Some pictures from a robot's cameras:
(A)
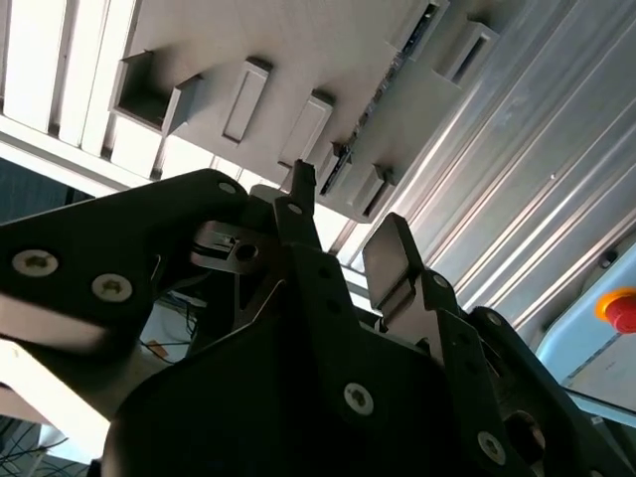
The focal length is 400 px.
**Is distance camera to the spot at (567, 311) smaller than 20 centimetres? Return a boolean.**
False

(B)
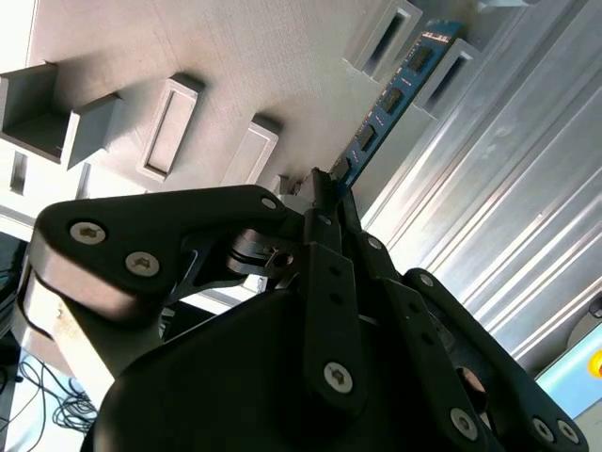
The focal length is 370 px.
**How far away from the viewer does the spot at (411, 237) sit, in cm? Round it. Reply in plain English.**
25 centimetres.

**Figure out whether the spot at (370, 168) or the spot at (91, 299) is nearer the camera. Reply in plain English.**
The spot at (91, 299) is closest.

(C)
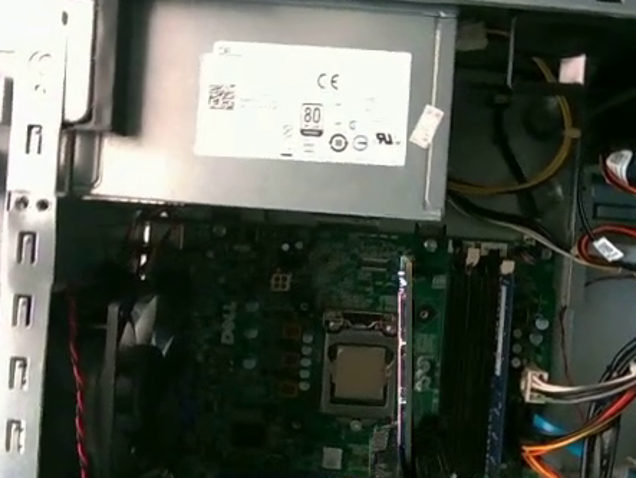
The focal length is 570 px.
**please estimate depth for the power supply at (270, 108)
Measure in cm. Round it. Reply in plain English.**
I'd estimate 21 centimetres.

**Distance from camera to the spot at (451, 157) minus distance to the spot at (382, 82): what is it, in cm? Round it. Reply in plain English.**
The spot at (451, 157) is farther by 15 centimetres.

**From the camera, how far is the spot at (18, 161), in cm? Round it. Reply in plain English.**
Somewhere near 21 centimetres.

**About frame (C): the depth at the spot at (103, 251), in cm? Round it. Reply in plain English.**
26 centimetres.

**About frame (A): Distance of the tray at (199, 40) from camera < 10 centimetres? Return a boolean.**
False

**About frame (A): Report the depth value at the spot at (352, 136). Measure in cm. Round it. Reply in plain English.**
Roughly 28 centimetres from the viewpoint.

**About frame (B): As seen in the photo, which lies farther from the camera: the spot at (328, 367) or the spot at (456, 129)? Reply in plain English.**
The spot at (456, 129), I'd say.

